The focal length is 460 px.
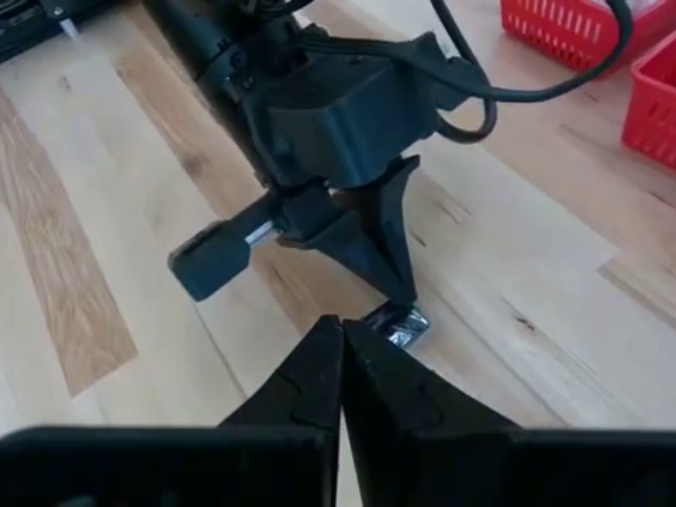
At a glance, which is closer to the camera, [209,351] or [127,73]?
[209,351]

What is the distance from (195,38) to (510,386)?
0.223 metres

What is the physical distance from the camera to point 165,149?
35.9 centimetres

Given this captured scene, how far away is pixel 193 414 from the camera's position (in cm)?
24.7

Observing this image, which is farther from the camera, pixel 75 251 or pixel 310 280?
pixel 75 251

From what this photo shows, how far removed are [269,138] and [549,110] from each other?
230mm

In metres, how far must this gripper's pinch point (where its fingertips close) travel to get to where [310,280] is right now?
0.174

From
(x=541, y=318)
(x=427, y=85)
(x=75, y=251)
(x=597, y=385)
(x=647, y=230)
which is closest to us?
(x=427, y=85)

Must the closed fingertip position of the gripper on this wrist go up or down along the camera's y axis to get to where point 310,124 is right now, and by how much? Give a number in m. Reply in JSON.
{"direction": "up", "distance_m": 0.065}

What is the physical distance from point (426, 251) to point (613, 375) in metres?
0.114

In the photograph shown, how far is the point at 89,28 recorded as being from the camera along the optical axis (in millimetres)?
472

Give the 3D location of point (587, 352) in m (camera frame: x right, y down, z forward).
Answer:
(0.127, 0.051, 0.245)

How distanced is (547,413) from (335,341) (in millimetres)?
185

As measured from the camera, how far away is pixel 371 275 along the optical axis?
244mm

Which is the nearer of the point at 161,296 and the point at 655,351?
the point at 655,351

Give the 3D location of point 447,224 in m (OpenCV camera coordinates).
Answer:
(0.067, -0.018, 0.294)

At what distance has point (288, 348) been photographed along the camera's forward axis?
0.261 m

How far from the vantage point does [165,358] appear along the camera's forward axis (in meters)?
0.265

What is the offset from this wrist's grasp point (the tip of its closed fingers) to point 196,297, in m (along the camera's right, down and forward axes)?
(-0.062, 0.000, 0.084)

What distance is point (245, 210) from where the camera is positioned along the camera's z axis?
21.8 centimetres

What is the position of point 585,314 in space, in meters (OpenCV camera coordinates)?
(0.131, 0.033, 0.255)

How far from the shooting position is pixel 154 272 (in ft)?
0.978

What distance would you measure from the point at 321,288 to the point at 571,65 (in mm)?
250

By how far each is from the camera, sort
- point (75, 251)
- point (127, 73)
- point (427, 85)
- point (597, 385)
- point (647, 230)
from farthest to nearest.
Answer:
point (127, 73), point (75, 251), point (647, 230), point (597, 385), point (427, 85)

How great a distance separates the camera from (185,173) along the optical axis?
0.343 meters

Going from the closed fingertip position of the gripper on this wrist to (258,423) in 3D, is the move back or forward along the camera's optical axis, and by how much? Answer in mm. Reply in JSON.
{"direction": "back", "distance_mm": 52}

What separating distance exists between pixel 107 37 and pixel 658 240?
20.08 inches
